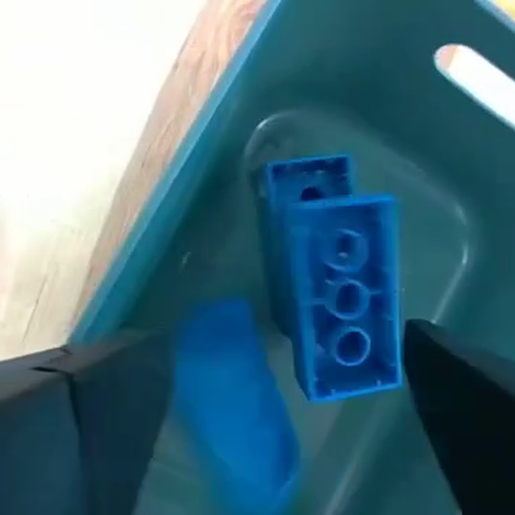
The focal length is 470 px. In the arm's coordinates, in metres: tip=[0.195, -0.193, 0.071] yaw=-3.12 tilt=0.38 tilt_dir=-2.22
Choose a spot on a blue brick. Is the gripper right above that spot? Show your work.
Blue brick: at (342, 292)
Spot straight below the gripper: (232, 303)
Offset right in the image ≈ 0.029 m
Offset up in the image ≈ 0.007 m
Image right, in the arm's axes = (cos(yaw), sin(yaw)) = (cos(-3.12), sin(-3.12)) = (-1.000, -0.022)
Image up, in the arm's axes = (-sin(yaw), cos(yaw)) = (0.022, -1.000)
Move = offset right * image right + offset up * image up = 0.029 * (-1.000, -0.022) + 0.007 * (0.022, -1.000) = (-0.029, -0.008) m
Goal = tip + move = (0.195, -0.193) + (-0.029, -0.008) = (0.166, -0.201) m
Length of the move = sqrt((-0.029)^2 + (-0.008)^2) = 0.030 m
Lined up (within 0.02 m)? 0.030 >= 0.02, so no
